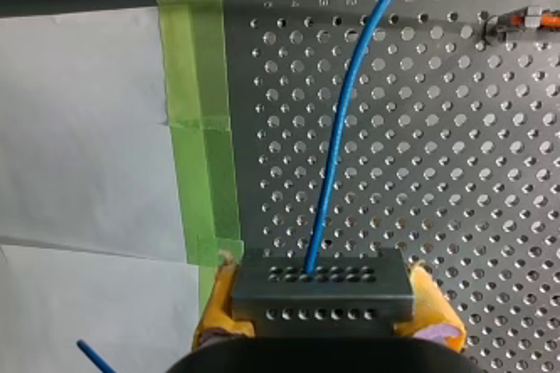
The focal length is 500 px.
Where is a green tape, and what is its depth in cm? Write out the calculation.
Location: (207, 152)
Endpoints: (173, 154), (230, 149)
Size in the image = √((230 − 173)² + (154 − 149)²) = 57 px
Physical size ≈ 4.8 cm
Distance = focal length × physical size ÷ size in the image = 500 × 4.8 ÷ 57 = 42.1 cm
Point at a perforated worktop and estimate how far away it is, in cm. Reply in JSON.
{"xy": [500, 209], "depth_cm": 38.3}
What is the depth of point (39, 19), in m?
0.40
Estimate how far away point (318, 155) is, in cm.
39.3
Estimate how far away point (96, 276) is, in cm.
46.5
